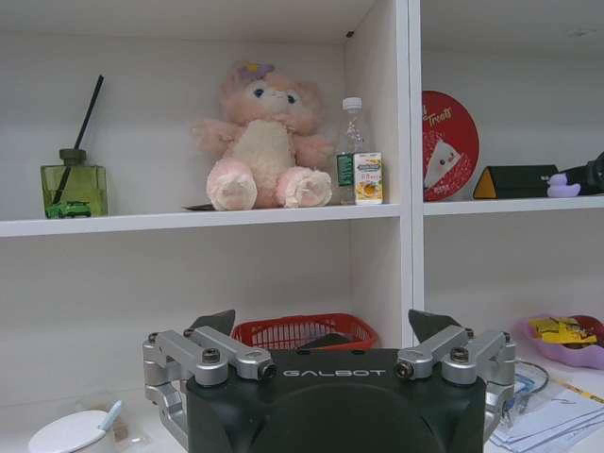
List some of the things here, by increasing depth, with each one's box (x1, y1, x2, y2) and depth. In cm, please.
green toy car: [45, 201, 92, 219]; 50.1 cm
small juice carton: [354, 153, 383, 205]; 56.9 cm
clear plastic bottle: [336, 97, 371, 205]; 61.3 cm
pink plush toy: [193, 63, 333, 210]; 61.8 cm
green glass diffuser bottle: [41, 76, 108, 219]; 63.9 cm
purple rubber duck: [547, 173, 581, 198]; 66.7 cm
yellow snack packet: [529, 317, 597, 344]; 73.3 cm
red plastic basket: [232, 313, 378, 350]; 76.7 cm
purple bowl: [516, 314, 604, 370]; 79.4 cm

